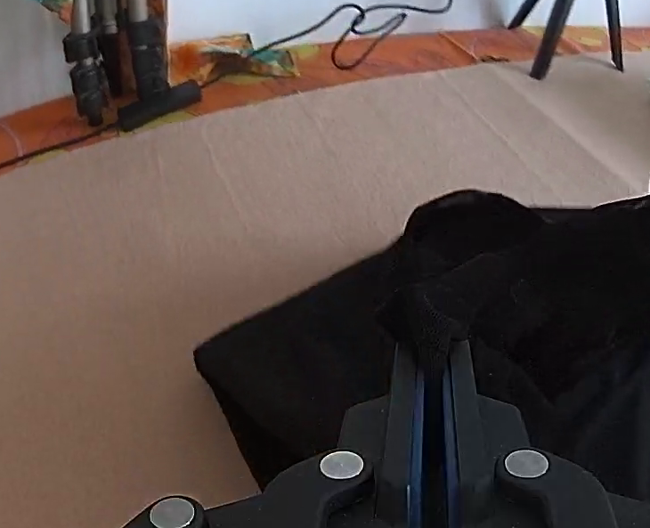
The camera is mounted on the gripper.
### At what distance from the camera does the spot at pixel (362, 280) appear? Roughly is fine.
27cm

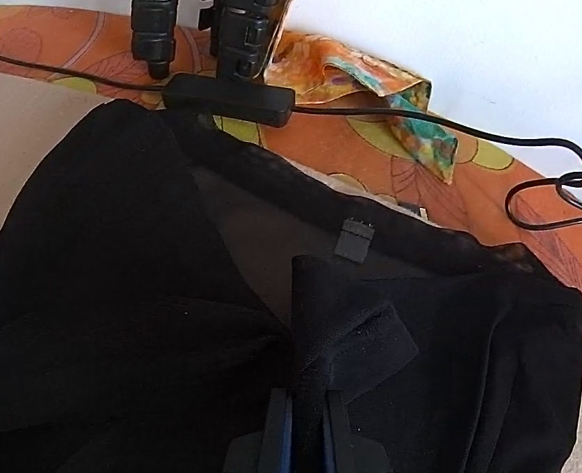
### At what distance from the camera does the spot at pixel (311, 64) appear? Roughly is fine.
22cm

